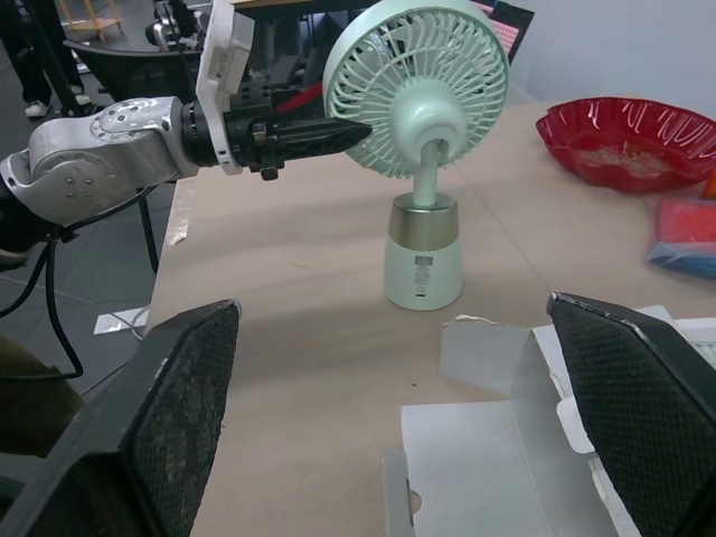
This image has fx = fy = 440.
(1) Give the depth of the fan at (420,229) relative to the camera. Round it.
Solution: 36 centimeters
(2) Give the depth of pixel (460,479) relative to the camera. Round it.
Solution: 29 centimeters
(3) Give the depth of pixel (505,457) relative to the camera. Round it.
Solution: 30 centimeters
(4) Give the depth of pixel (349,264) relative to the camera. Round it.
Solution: 45 centimeters
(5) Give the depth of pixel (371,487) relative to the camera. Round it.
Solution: 29 centimeters
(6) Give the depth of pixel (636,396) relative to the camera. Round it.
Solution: 7 centimeters
